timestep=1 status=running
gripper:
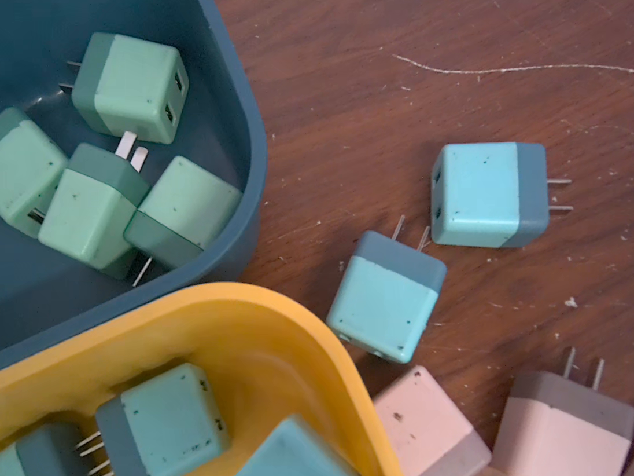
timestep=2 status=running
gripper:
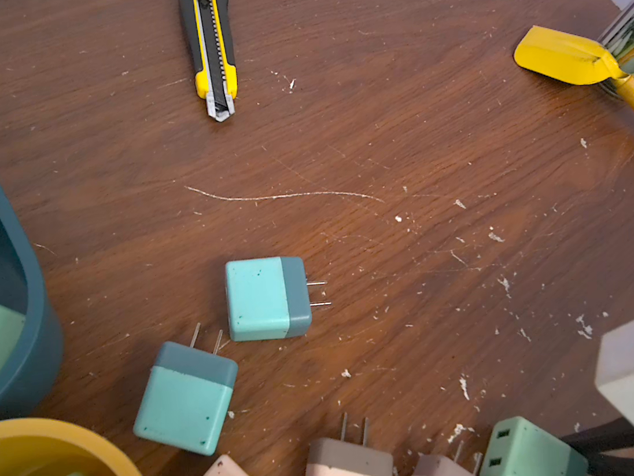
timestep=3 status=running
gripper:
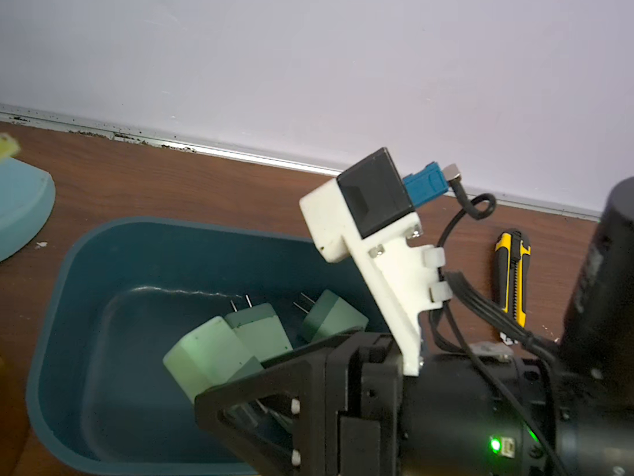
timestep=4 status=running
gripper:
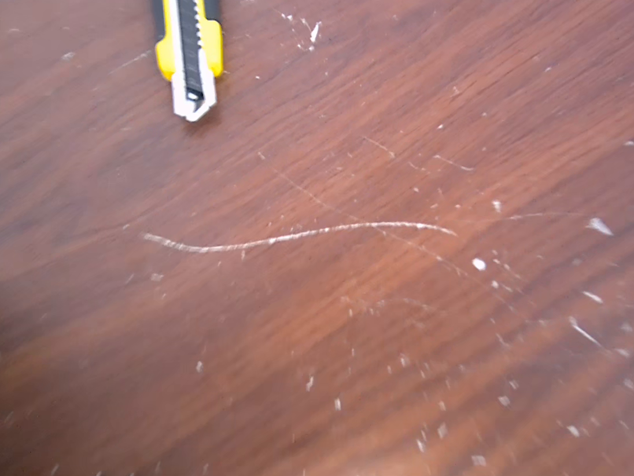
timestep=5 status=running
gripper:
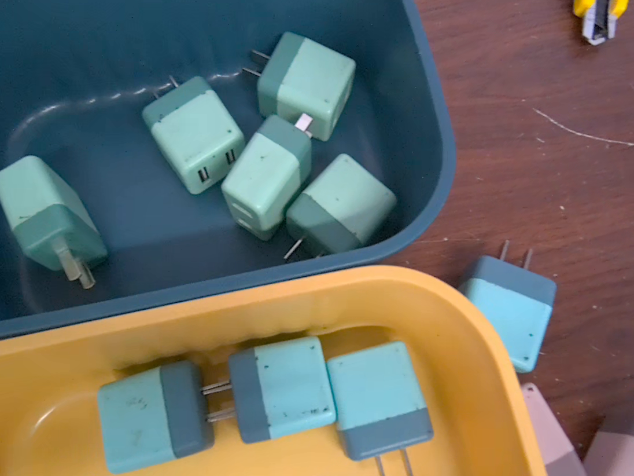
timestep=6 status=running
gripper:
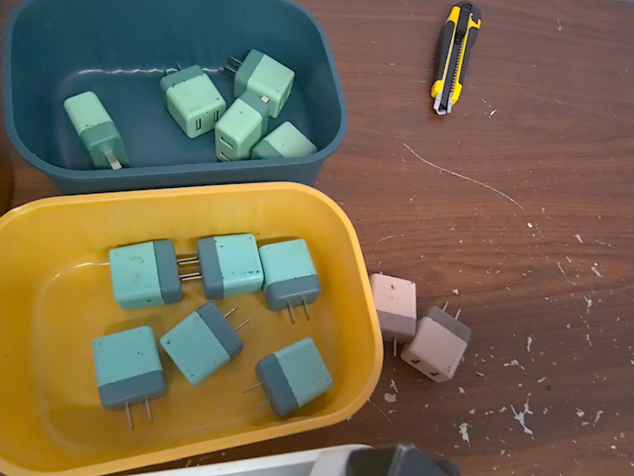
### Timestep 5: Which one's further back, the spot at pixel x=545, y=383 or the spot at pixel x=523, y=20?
the spot at pixel x=523, y=20

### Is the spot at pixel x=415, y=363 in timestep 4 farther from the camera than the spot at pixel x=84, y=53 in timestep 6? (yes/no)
no

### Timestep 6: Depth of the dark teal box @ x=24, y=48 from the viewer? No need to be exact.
approx. 0.30 m

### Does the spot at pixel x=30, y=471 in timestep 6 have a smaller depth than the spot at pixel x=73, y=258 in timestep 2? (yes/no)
yes

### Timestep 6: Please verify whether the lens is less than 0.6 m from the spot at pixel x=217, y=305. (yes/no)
yes

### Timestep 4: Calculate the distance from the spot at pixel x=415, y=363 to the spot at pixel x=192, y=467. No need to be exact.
approx. 0.10 m

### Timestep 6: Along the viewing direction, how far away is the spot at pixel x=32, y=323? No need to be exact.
approx. 0.26 m

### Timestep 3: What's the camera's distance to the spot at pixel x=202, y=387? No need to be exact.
approx. 0.18 m

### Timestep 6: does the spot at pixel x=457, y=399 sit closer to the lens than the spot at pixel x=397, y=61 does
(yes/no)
yes

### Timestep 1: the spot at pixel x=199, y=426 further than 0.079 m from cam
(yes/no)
yes

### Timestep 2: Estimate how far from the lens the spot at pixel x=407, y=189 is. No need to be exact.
approx. 0.32 m

